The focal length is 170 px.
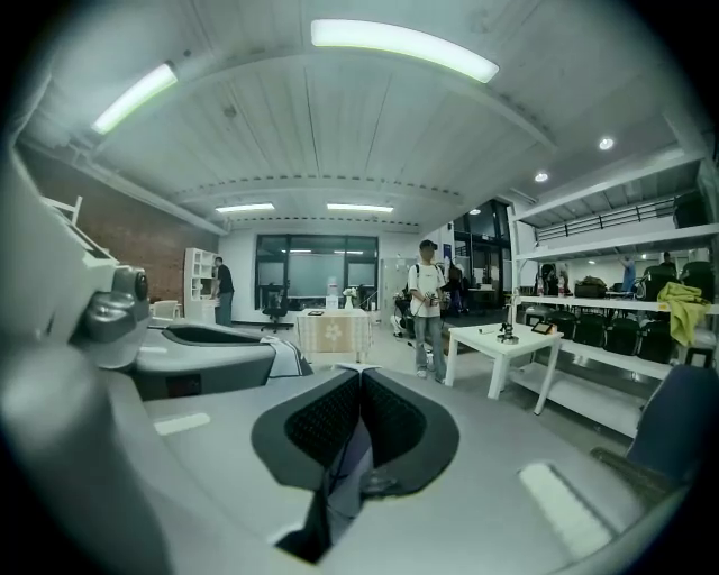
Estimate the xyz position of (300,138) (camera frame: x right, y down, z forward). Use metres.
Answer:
(-0.742, -1.755, 1.592)

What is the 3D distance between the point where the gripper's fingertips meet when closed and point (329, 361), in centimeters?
243.0

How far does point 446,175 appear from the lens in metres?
2.231

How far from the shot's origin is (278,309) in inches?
154.55

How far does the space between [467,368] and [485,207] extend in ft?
20.684

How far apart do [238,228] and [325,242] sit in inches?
99.08

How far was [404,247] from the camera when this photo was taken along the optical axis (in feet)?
15.111

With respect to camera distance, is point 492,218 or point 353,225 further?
point 492,218

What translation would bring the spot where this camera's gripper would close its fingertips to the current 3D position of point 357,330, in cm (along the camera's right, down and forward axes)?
(-4.5, 44.1, 169.8)

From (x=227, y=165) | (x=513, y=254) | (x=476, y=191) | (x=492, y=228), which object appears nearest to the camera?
(x=513, y=254)

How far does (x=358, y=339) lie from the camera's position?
1.804 m

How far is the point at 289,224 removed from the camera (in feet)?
14.049

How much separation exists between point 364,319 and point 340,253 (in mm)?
3102

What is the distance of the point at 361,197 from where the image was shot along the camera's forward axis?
3.117 m

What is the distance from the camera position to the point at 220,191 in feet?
7.401

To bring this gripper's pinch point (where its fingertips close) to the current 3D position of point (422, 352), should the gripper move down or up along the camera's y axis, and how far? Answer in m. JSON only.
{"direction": "down", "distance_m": 0.784}

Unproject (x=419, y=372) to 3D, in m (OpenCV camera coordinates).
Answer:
(0.709, 1.085, 1.924)

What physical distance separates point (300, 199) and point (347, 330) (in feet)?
9.345

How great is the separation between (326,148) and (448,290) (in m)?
4.160

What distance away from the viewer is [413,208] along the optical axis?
3.505 meters

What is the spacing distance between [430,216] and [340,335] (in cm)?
360.5

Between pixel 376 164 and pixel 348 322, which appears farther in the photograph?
pixel 376 164

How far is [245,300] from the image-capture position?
13.224 feet

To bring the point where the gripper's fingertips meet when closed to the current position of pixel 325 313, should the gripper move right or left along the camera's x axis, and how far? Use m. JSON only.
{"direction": "left", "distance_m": 0.420}

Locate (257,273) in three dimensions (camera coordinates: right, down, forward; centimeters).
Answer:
(-286.3, -32.3, 421.5)

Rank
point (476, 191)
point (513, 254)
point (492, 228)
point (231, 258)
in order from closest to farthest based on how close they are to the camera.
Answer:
point (513, 254), point (476, 191), point (231, 258), point (492, 228)

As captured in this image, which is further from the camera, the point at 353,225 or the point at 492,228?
the point at 492,228
